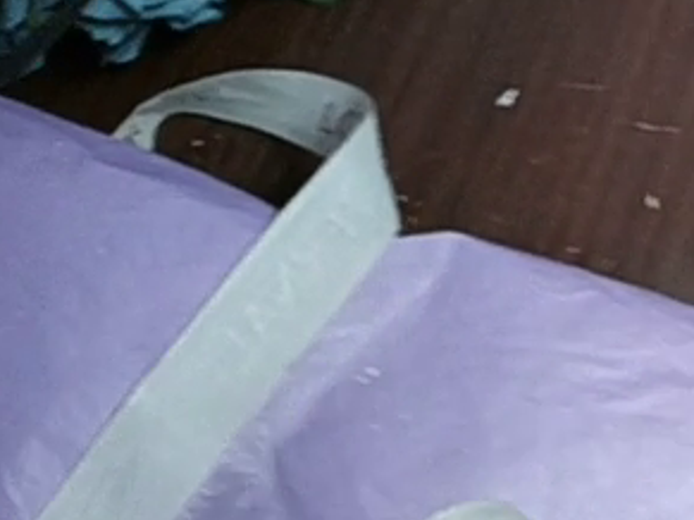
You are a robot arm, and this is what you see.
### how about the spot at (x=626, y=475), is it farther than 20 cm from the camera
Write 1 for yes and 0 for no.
0

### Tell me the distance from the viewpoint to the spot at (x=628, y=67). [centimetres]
~29.0 cm

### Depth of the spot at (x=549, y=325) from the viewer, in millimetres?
~193 mm

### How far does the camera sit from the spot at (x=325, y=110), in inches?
~10.8 in

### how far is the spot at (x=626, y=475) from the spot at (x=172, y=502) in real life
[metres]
~0.106 m

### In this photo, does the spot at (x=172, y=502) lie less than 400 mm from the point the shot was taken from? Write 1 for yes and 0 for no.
1

